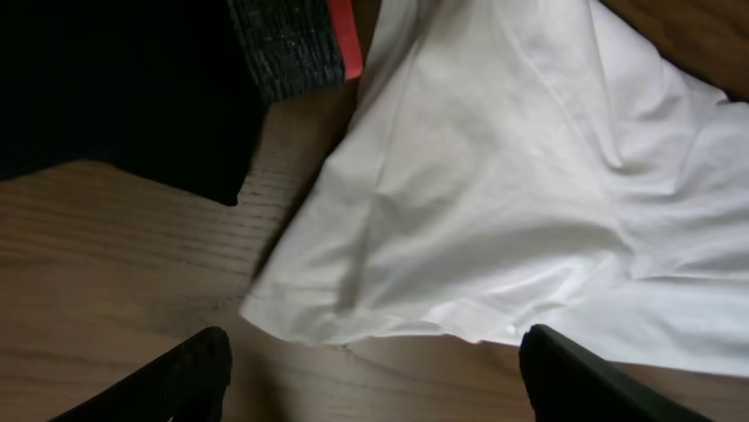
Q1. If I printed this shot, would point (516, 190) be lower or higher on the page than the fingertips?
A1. Higher

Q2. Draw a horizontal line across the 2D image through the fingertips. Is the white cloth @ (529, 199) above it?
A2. Yes

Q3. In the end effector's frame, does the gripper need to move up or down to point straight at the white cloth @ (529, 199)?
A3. Down

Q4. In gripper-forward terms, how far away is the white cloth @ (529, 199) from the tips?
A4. Around 152 mm

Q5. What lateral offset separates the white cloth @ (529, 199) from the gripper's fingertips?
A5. 98 mm right

